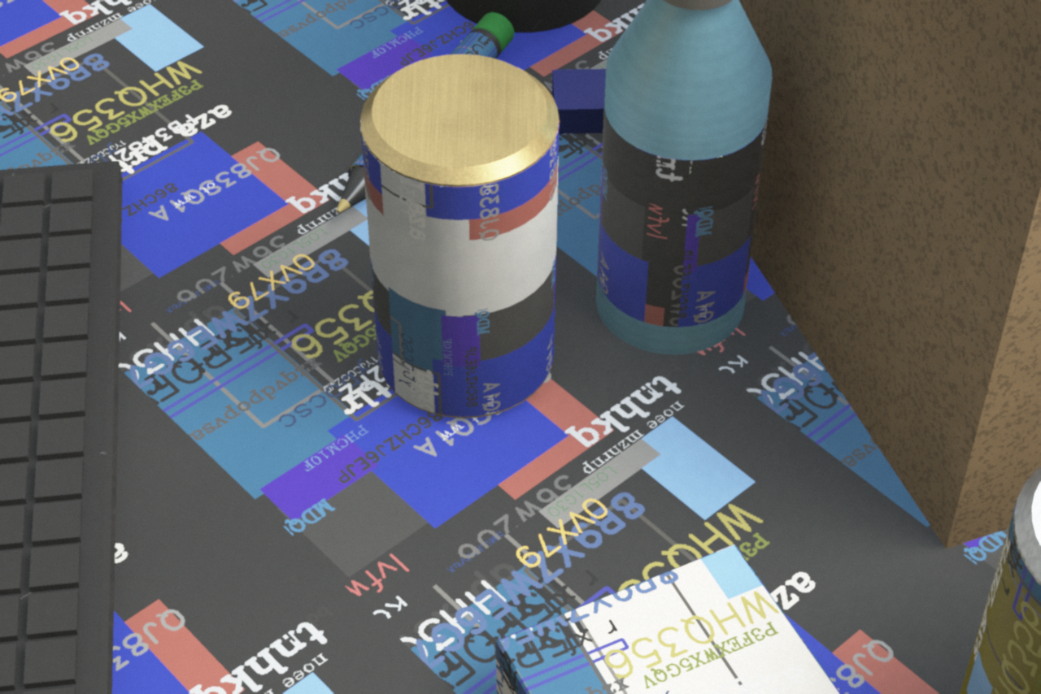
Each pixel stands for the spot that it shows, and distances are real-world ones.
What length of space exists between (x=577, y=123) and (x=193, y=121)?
0.162 metres

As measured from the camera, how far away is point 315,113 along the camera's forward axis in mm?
840

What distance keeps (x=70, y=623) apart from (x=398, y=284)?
157 mm

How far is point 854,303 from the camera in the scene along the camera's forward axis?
27.53 inches

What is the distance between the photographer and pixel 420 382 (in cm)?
70.8

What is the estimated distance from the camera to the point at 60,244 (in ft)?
2.494

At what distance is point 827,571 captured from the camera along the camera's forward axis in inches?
26.56

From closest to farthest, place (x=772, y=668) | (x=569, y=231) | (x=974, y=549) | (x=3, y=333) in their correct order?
(x=772, y=668), (x=974, y=549), (x=3, y=333), (x=569, y=231)

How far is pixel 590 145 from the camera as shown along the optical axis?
0.826m

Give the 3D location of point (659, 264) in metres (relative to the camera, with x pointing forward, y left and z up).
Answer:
(0.711, -0.050, 0.030)

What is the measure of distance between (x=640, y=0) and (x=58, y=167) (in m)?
0.274

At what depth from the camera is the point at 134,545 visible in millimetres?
682

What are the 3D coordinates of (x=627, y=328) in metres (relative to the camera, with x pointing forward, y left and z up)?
(0.743, -0.040, 0.007)

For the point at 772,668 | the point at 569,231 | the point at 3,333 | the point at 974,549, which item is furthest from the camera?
the point at 569,231

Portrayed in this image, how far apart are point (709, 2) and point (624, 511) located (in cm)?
17.9

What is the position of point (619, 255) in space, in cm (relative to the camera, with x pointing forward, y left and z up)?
(72.0, -3.6, 3.3)

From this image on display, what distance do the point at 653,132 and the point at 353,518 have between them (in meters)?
0.170

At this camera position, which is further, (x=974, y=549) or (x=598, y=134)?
(x=598, y=134)

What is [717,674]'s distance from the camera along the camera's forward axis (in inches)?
24.01

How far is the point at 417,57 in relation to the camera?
2.842 ft

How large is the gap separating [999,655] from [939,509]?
0.122 m

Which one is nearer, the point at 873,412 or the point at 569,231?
the point at 873,412

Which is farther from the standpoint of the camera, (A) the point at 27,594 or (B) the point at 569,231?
(B) the point at 569,231
